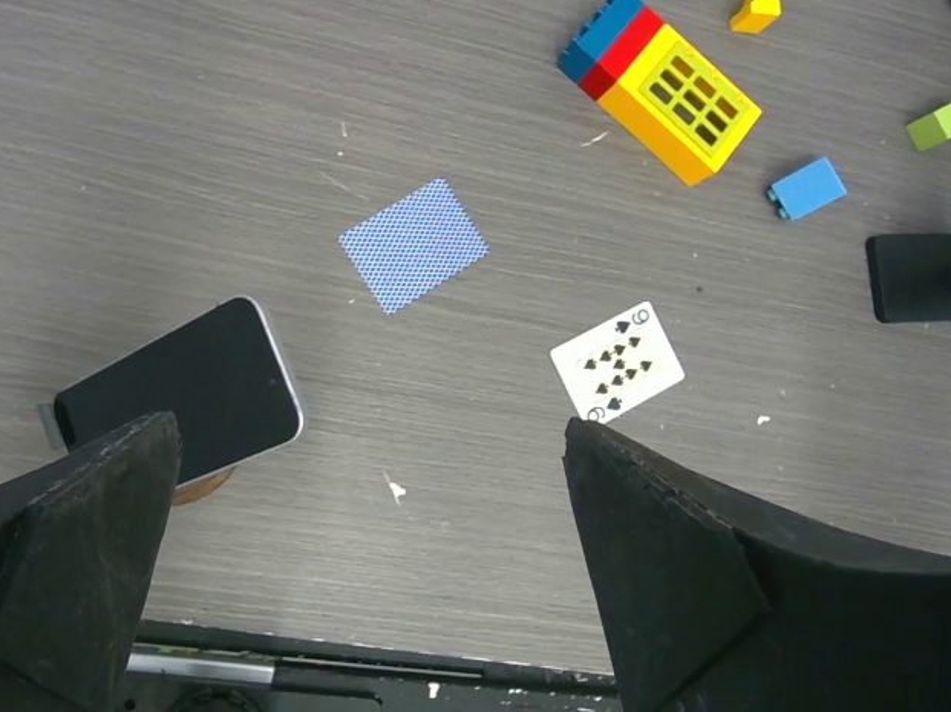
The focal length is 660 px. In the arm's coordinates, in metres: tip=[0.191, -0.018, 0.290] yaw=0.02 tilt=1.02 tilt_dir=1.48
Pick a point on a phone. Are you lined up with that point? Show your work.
Phone: at (207, 374)
Spot straight below the gripper: (295, 435)
Error right in the picture ~ -0.047 m
Error up in the picture ~ 0.027 m
Picture right, in the arm's axes = (cos(yaw), sin(yaw)) = (cos(0.02), sin(0.02)) = (1.000, 0.020)
Picture up, in the arm's axes = (-sin(yaw), cos(yaw)) = (-0.020, 1.000)
Move = error right * picture right + error up * picture up = -0.047 * (1.000, 0.020) + 0.027 * (-0.020, 1.000) = (-0.048, 0.026) m
Goal = tip + move = (0.191, -0.018) + (-0.048, 0.026) = (0.143, 0.008) m
Distance to move = sqrt((-0.048)**2 + 0.026**2) = 0.055 m
Lined up (within 0.02 m)? 0.055 >= 0.02, so no
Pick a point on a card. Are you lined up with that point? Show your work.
Card: at (617, 366)
Spot straight below the gripper: (295, 435)
Error right in the picture ~ 0.226 m
Error up in the picture ~ 0.047 m
Picture right, in the arm's axes = (cos(yaw), sin(yaw)) = (cos(0.02), sin(0.02)) = (1.000, 0.020)
Picture up, in the arm's axes = (-sin(yaw), cos(yaw)) = (-0.020, 1.000)
Move = error right * picture right + error up * picture up = 0.226 * (1.000, 0.020) + 0.047 * (-0.020, 1.000) = (0.225, 0.052) m
Goal = tip + move = (0.191, -0.018) + (0.225, 0.052) = (0.416, 0.034) m
Distance to move = sqrt(0.225**2 + 0.052**2) = 0.231 m
Lined up (within 0.02 m)? 0.231 >= 0.02, so no
